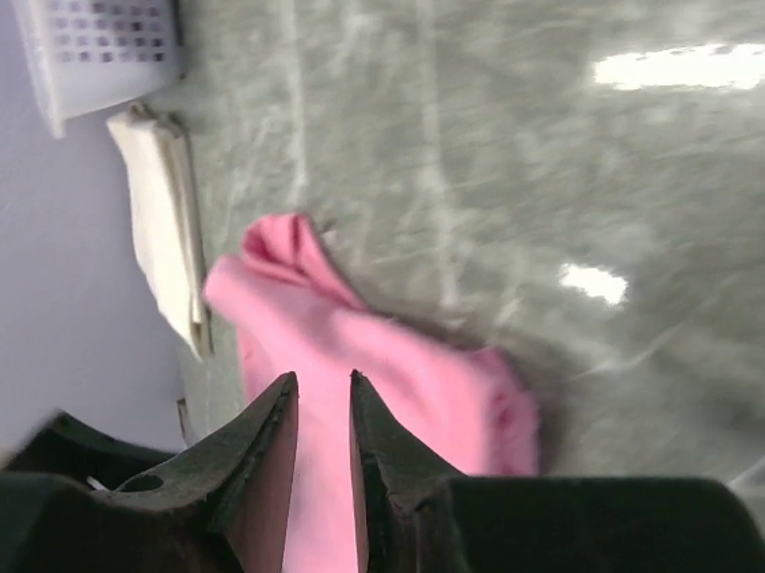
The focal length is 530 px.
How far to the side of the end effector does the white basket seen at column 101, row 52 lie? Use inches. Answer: Best guess: 6.7 in left.
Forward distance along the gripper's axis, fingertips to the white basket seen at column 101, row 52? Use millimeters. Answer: The white basket seen at column 101, row 52: 305 mm.
